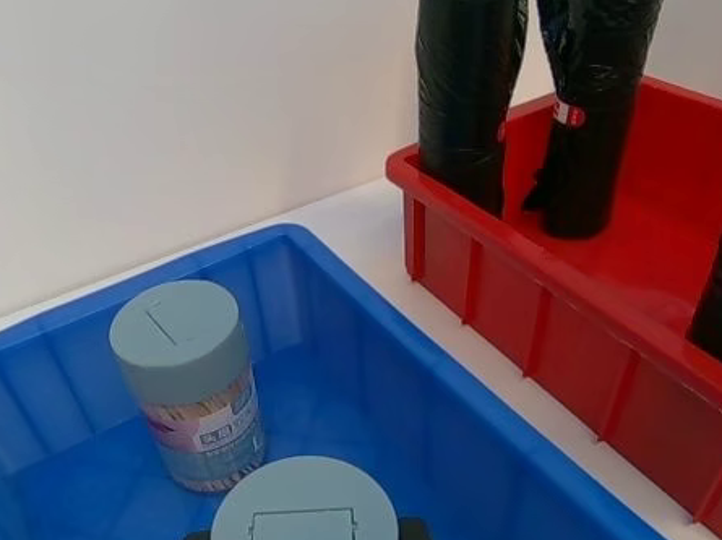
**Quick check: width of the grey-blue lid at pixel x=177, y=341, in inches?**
1.8 inches

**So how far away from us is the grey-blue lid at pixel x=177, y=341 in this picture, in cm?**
22.7 centimeters

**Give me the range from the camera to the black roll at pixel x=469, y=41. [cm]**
27.0 centimeters

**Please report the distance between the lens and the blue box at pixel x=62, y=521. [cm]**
27.2 centimeters

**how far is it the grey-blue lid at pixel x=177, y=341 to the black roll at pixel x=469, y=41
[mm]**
178 millimeters

